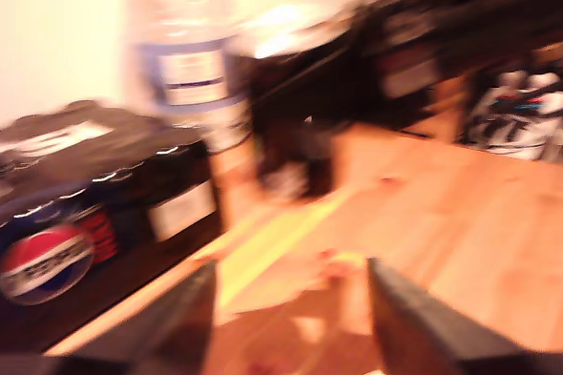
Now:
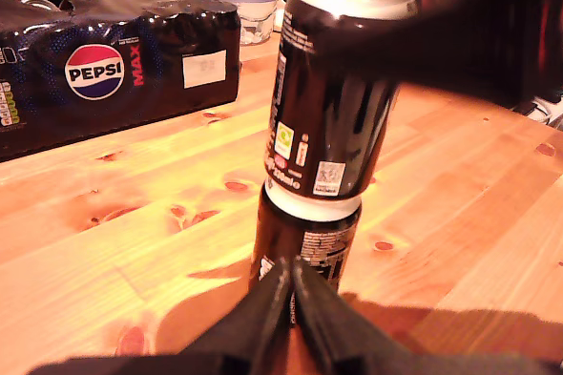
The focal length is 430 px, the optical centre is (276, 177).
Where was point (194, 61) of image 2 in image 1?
[170, 207]
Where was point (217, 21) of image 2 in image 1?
[184, 154]
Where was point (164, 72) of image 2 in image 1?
[136, 231]
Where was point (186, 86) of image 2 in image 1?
[167, 236]
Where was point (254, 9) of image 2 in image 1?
[223, 113]
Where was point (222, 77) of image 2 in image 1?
[207, 212]
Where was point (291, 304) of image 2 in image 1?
on the gripper
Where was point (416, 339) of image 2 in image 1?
out of view
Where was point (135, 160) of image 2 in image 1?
hidden
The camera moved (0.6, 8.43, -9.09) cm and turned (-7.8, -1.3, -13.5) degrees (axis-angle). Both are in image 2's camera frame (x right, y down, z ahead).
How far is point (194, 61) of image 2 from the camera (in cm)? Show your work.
Match in image 1: (170, 207)
Lens distortion: small
With the camera's turn undone = (170, 207) rotated by (7.8, 1.3, 13.5) degrees = (183, 124)
Disparity in y = 124 − 61 = 63 px
Pixels from centre = 124 − 177 = -53 px
Depth = (focal length × move down − pixels from centre × move ahead) ÷ disparity = (430 × 8.43 − (-53) × (-9.09)) ÷ 63 = (3624.9 − 481.77) ÷ 63 = 3143.13 ÷ 63 = 49.9 cm
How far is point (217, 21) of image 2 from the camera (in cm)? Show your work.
Match in image 1: (184, 154)
Lens distortion: small
With the camera's turn undone = (184, 154) rotated by (7.8, 1.3, 13.5) degrees = (207, 75)
Disparity in y = 75 − 21 = 54 px
Pixels from centre = 75 − 177 = -102 px
Depth = (focal length × move down − pixels from centre × move ahead) ÷ disparity = (430 × 8.43 − (-102) × (-9.09)) ÷ 54 = (3624.9 − 927.18) ÷ 54 = 2697.72 ÷ 54 = 50.0 cm
